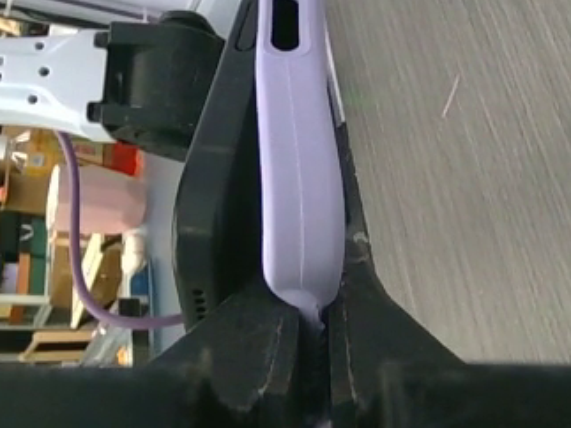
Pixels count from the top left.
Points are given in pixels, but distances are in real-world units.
Operator: How much is the distance from the spot at pixel (11,186) to the spot at pixel (497,232)? Tell me briefly.
Robot: Around 3.843 m, point to point.
Operator: The spot at pixel (126,101) and the spot at pixel (7,299): how much farther off is the second one? Answer in a sentence.
Robot: The spot at pixel (7,299) is farther by 3.146 m.
Operator: Work out how far the spot at pixel (163,280) is from the camera's viewpoint. Answer in a sentence.
Robot: It's roughly 0.800 m from the lens.
Operator: Compute the depth of the spot at pixel (184,80) in camera coordinates. Tell me briefly.
Robot: About 0.427 m from the camera.
